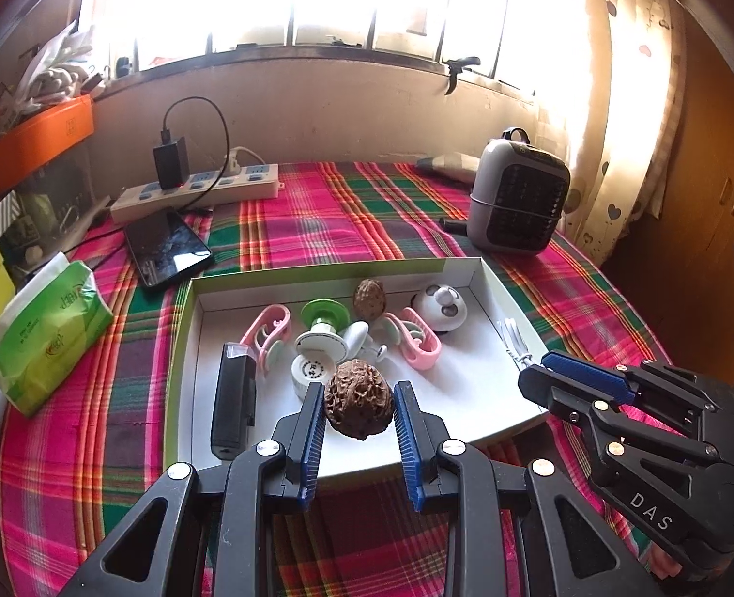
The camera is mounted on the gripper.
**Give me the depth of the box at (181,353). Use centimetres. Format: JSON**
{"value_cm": 15.5}

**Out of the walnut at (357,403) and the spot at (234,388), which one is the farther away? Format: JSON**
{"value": "spot at (234,388)"}

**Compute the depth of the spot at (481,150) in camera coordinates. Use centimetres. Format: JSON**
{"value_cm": 58.2}

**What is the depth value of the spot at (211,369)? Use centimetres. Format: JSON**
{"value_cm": 17.8}

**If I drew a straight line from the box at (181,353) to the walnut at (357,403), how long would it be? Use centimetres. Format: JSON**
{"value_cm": 12.3}

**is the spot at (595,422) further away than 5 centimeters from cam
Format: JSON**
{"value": true}

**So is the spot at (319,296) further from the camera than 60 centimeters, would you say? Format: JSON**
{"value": false}

